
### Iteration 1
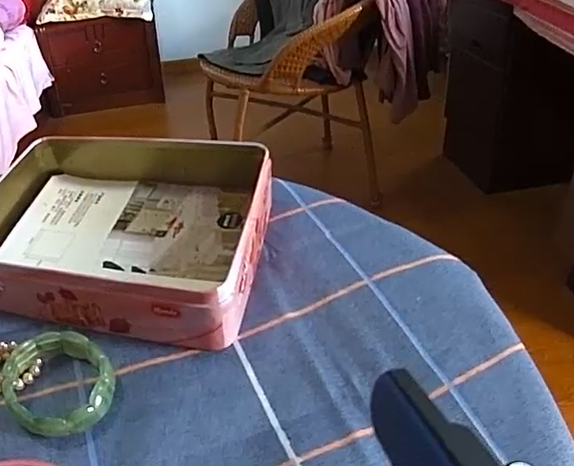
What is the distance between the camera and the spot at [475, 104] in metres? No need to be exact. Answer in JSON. {"value_m": 1.5}

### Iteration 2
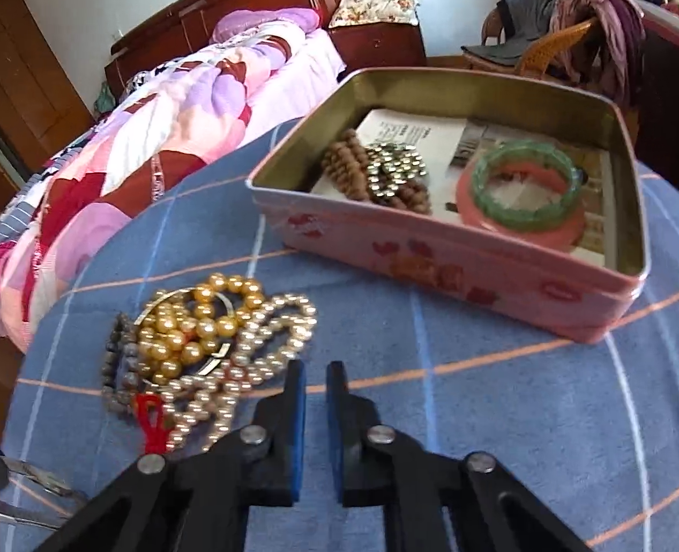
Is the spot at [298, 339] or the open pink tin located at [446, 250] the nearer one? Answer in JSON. {"value": "open pink tin located at [446, 250]"}

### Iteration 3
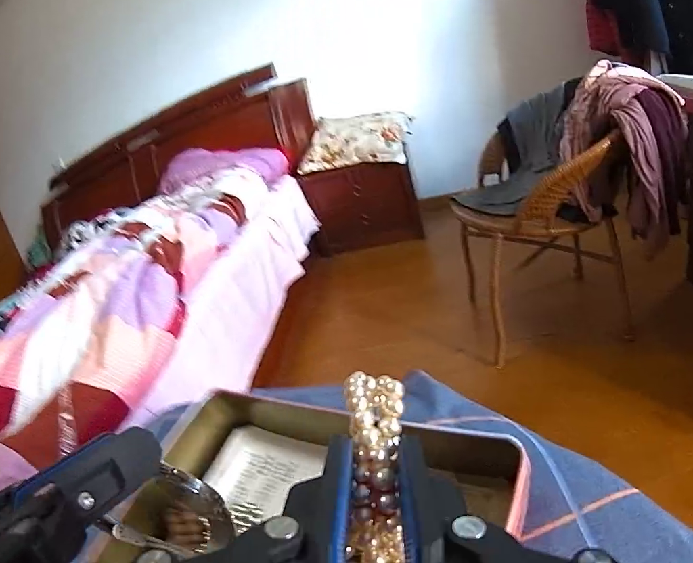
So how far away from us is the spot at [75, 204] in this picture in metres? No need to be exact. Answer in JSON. {"value_m": 2.3}
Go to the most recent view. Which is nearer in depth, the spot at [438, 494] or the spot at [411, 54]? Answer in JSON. {"value": "spot at [438, 494]"}
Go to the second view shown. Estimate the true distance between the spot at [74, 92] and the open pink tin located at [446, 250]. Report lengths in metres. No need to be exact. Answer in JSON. {"value_m": 3.9}
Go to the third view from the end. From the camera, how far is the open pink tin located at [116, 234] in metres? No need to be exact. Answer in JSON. {"value_m": 0.3}
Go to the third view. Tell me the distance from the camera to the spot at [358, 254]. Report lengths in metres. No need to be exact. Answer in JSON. {"value_m": 2.1}
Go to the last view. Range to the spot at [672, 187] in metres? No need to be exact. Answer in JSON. {"value_m": 0.7}
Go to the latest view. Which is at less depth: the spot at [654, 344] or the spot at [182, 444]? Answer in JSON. {"value": "spot at [182, 444]"}
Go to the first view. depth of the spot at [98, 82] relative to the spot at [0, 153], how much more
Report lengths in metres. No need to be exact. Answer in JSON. {"value_m": 0.7}
